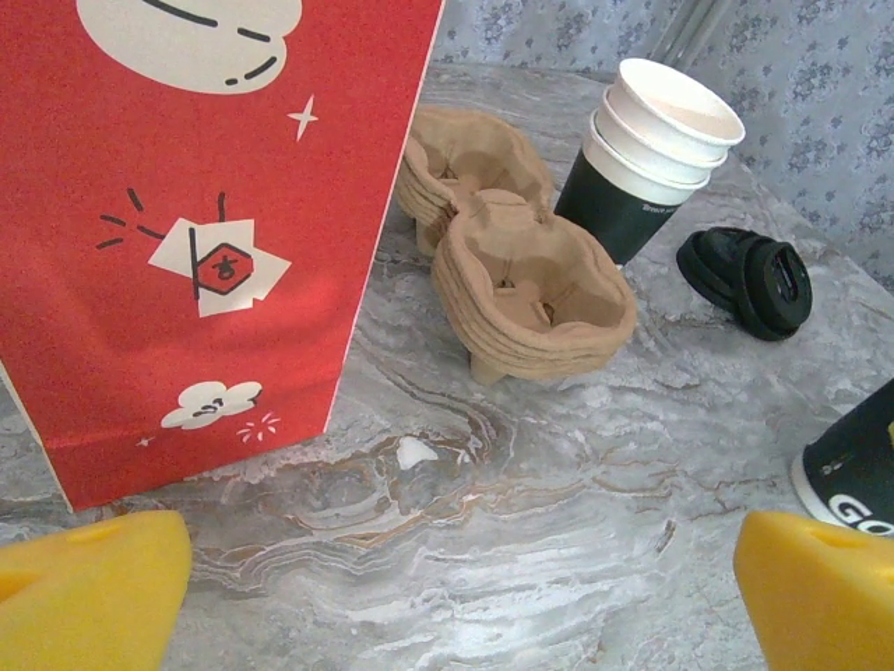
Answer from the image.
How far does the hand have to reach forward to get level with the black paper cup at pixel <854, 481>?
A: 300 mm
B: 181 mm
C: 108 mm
B
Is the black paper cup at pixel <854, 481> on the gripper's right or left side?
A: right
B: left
A
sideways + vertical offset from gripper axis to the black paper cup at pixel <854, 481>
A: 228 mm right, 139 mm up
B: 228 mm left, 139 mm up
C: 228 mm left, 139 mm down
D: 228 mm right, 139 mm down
D
